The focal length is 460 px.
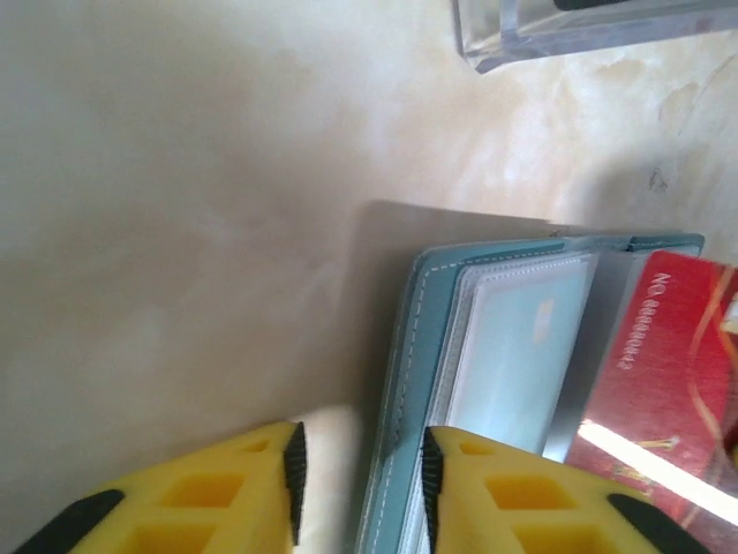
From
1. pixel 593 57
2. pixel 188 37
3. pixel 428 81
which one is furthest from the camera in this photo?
pixel 593 57

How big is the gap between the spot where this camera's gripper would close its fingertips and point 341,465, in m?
0.018

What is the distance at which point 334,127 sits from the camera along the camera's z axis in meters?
0.077

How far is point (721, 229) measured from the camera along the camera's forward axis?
0.199 meters

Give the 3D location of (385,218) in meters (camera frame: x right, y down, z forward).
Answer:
(0.005, -0.012, 0.090)

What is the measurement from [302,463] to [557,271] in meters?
0.076

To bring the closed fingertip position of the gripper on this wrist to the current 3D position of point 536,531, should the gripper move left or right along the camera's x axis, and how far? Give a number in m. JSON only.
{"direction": "right", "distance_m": 0.022}

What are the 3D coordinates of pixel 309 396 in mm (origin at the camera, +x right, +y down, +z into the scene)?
(-11, 24, 95)

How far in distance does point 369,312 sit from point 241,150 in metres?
0.043

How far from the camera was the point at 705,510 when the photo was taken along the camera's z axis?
11.9 centimetres

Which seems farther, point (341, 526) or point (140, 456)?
point (341, 526)

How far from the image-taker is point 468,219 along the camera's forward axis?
104 mm

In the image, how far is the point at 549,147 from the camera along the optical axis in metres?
0.112

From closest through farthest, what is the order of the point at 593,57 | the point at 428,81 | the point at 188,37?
1. the point at 188,37
2. the point at 428,81
3. the point at 593,57

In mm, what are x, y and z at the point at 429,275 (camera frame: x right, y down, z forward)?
(13, -1, 86)

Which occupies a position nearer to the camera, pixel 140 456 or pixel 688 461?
pixel 140 456

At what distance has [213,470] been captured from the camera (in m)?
0.070

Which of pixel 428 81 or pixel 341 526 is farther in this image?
pixel 341 526

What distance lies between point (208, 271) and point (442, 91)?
55 millimetres

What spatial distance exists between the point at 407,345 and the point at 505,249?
3.2cm

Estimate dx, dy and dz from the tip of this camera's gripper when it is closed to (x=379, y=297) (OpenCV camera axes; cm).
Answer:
(0.3, -3.1, 0.3)

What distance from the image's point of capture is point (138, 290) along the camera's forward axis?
68mm

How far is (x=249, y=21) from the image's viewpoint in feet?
0.211

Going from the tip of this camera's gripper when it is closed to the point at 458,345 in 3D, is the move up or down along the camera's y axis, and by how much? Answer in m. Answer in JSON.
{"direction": "up", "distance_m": 0.021}

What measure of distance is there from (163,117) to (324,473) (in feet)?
0.271

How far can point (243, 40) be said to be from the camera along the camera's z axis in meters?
0.065

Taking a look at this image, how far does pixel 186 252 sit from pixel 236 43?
0.103ft
